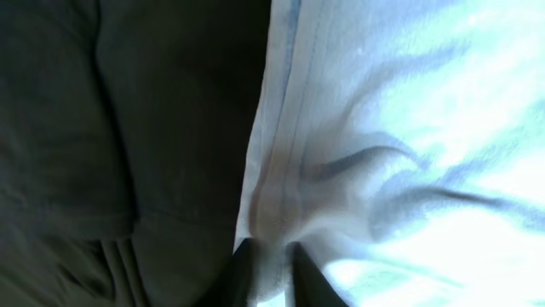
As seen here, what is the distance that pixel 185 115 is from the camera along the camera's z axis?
0.142 m

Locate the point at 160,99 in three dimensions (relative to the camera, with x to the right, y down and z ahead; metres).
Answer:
(-0.058, -0.028, 0.140)

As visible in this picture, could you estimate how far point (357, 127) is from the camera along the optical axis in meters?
0.138

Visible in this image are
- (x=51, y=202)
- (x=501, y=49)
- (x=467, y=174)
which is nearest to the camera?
(x=501, y=49)

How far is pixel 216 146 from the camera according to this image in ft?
0.480

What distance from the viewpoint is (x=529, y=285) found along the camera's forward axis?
0.152m

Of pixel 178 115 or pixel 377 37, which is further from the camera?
pixel 178 115

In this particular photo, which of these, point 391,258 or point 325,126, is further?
point 391,258

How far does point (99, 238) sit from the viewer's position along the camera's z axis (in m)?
0.161

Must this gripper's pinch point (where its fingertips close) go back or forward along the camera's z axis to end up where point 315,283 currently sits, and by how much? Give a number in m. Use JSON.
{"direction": "back", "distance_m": 0.032}

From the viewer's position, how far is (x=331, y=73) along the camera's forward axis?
0.132 m

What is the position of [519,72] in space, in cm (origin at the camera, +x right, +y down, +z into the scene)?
(10.5, -3.5, 11.6)

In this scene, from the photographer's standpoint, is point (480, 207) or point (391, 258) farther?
point (391, 258)

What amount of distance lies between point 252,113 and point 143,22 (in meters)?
0.065

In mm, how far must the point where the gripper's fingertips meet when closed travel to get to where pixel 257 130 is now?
65

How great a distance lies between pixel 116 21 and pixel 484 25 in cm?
16.0

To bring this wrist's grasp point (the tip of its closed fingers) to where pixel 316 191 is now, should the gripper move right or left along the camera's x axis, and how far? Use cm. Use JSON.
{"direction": "right", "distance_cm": 2.5}

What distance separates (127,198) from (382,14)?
0.541 ft

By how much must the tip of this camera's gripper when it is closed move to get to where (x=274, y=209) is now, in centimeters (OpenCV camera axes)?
(0.1, -0.3, 5.8)

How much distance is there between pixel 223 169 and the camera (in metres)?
0.151

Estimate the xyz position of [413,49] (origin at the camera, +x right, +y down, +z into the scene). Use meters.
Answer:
(0.062, -0.046, 0.121)

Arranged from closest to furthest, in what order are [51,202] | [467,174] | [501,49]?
[501,49] → [467,174] → [51,202]

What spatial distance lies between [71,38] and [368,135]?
0.152m

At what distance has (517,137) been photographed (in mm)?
126

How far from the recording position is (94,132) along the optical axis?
0.485ft

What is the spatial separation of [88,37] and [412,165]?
0.564 feet

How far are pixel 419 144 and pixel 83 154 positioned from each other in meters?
0.177
